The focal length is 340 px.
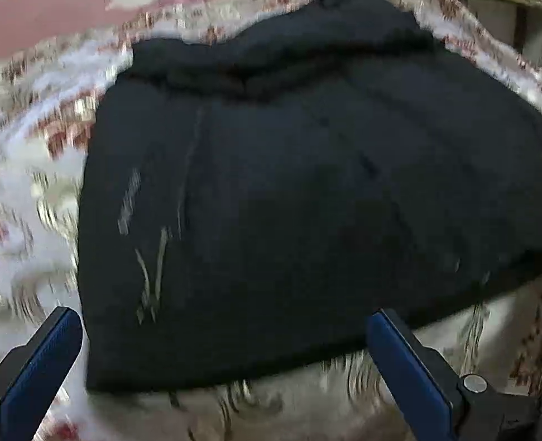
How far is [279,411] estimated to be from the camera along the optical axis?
0.604 feet

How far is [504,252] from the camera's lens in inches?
6.44

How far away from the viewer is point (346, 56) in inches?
15.13

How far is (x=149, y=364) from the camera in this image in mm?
176

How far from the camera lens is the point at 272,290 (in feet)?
0.628

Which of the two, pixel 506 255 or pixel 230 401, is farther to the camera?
pixel 230 401

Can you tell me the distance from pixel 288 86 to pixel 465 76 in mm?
232

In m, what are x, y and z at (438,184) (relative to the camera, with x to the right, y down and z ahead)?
(0.109, -0.022, 0.204)

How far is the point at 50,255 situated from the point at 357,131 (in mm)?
262

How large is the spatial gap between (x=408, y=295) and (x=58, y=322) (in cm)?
17.3

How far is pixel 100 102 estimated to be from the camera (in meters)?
0.324

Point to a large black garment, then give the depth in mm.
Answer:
(314, 182), 218 mm

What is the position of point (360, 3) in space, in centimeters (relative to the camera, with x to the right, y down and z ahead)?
(17.3, -38.1, 51.1)

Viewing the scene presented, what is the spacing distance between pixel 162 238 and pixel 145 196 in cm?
4.2

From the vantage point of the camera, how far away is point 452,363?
20.1 centimetres

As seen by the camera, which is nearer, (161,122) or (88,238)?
(88,238)

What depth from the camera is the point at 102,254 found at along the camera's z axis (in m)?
0.212

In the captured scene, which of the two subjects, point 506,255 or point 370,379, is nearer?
point 506,255
